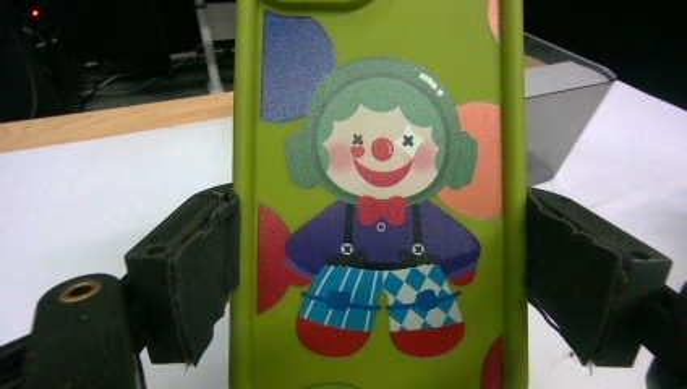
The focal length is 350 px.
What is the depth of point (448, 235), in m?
0.083
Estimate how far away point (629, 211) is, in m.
0.304
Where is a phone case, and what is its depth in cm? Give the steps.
Pixel: (378, 299)
Opposite edges: (238, 194), (524, 194)
Apparent span = 524 - 238 = 286 px
True span: about 6.7 cm
Distance = focal length * true span / apparent span = 350 * 6.7 / 286 = 8.2 cm
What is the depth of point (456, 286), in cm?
8.2
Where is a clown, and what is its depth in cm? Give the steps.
Pixel: (383, 148)
Opposite edges: (382, 59), (382, 312)
Apparent span = 312 - 59 = 253 px
True span: about 6.1 cm
Distance = focal length * true span / apparent span = 350 * 6.1 / 253 = 8.4 cm
